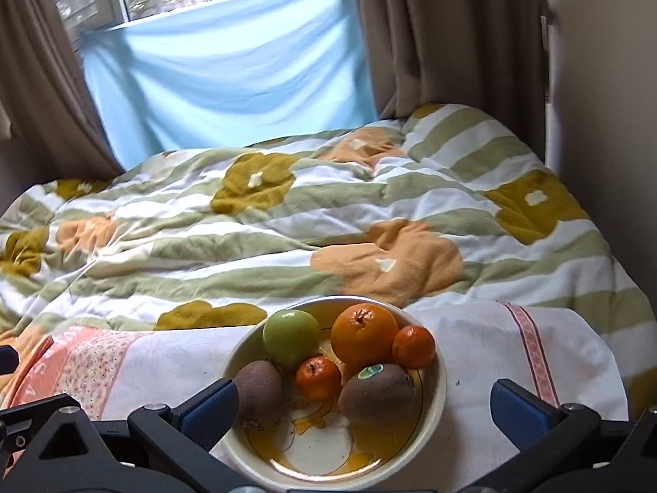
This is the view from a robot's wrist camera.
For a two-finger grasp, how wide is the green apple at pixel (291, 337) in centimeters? 5.5
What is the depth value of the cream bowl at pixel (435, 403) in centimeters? 29.1
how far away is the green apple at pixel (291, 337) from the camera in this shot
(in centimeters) 34.4
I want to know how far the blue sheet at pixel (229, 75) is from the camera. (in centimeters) 129.5
